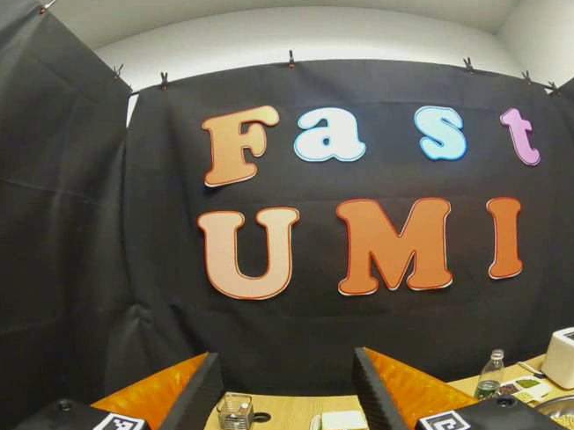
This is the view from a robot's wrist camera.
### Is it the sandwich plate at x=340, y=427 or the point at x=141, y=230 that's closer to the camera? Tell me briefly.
It looks like the sandwich plate at x=340, y=427 is nearer.

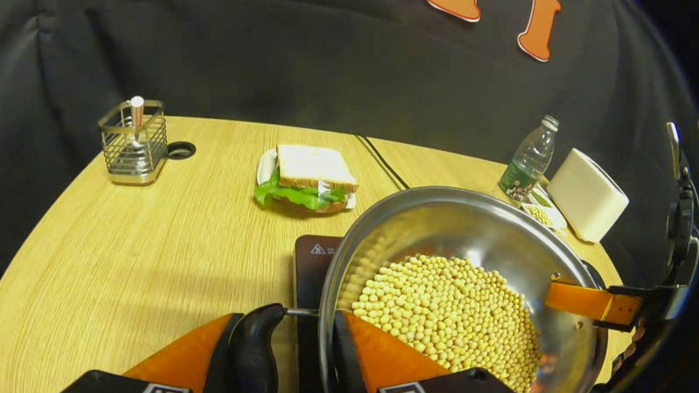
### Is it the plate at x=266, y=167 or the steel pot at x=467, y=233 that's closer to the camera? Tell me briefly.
It looks like the steel pot is nearer.

